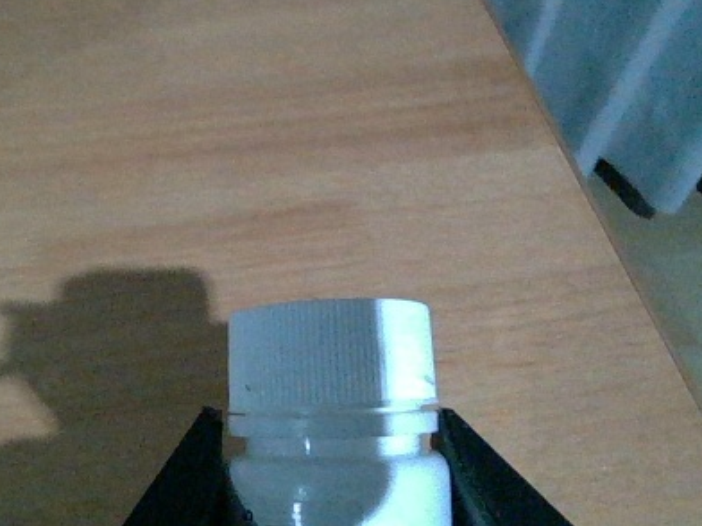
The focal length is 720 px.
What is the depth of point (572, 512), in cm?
19.7
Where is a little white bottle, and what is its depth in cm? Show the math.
Position in the image: (341, 485)
Edges: (233, 507), (447, 494)
Apparent span = sqrt((447 - 233)**2 + (507 - 494)**2) = 214 px
Real span ~ 2.5 cm
Depth = focal length * real span / apparent span = 720 * 2.5 / 214 = 8.4 cm
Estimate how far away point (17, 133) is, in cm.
27.7
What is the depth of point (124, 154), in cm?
27.2
